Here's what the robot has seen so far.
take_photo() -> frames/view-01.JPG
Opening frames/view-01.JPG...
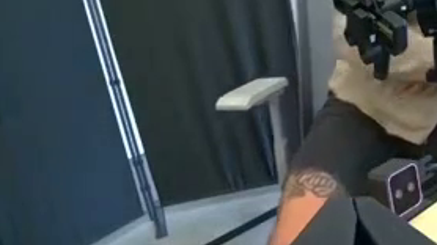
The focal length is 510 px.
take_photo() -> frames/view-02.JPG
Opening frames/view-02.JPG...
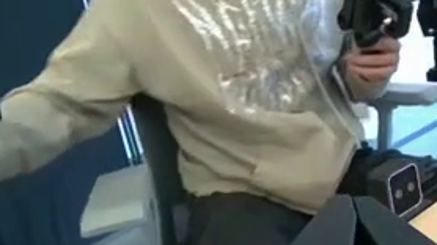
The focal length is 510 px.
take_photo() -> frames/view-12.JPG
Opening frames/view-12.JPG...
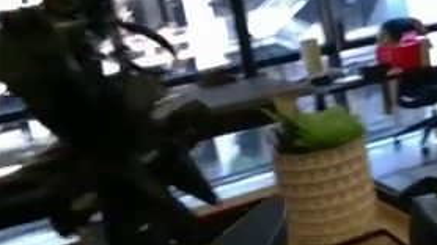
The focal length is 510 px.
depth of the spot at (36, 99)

50cm.

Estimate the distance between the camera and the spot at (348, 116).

64cm.

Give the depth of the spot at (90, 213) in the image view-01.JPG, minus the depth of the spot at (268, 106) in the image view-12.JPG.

93cm.

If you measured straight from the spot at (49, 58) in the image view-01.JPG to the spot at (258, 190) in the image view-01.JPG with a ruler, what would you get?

102cm.

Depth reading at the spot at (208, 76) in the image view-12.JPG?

155cm.

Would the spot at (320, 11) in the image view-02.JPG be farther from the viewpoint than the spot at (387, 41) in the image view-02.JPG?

Yes.

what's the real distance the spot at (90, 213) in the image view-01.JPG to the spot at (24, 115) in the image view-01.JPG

43cm.

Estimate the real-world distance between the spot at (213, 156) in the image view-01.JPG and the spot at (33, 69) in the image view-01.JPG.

77cm.

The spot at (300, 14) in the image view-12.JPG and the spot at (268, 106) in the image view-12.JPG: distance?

282cm.

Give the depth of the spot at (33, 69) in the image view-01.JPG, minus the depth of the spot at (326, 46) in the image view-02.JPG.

113cm.

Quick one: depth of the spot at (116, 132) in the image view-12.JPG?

51cm.

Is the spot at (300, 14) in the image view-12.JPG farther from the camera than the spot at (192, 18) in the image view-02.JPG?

Yes.

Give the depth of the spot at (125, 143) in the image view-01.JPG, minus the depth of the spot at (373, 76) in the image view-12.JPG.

-38cm.

